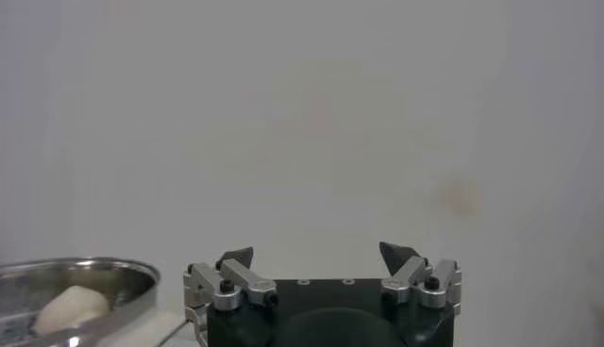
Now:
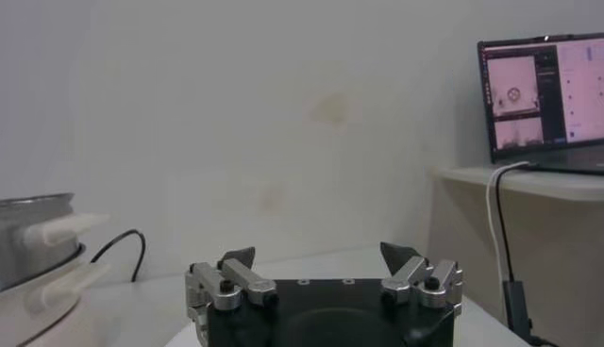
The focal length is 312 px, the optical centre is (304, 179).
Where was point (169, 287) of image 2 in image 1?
out of view
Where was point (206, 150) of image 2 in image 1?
[303, 222]
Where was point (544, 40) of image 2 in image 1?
out of view
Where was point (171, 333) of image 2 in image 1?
out of view
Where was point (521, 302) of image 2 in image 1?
out of view
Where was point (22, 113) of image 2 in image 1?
[148, 164]
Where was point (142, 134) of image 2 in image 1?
[243, 196]
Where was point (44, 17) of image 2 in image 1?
[180, 80]
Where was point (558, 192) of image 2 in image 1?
out of view
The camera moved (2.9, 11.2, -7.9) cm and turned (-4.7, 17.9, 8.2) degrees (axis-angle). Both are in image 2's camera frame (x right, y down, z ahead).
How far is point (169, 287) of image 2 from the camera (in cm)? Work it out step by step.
In image 1: out of view, so can't triangulate
Depth ≈ 62.2 cm
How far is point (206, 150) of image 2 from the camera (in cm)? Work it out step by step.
In image 1: (303, 222)
Lens distortion: small
Without the rotation = (303, 222) rotated by (4.7, -17.9, -8.2) degrees = (208, 204)
Shift in y = 204 − 150 = 54 px
Pixels from centre = 204 − 179 = 25 px
Depth = (focal length × move down − pixels from centre × move ahead) / shift = (312 × 11.2 − 25 × (-7.9)) / 54 = (3494.4 − (-197.5)) / 54 = 3691.9 / 54 = 68.4 cm
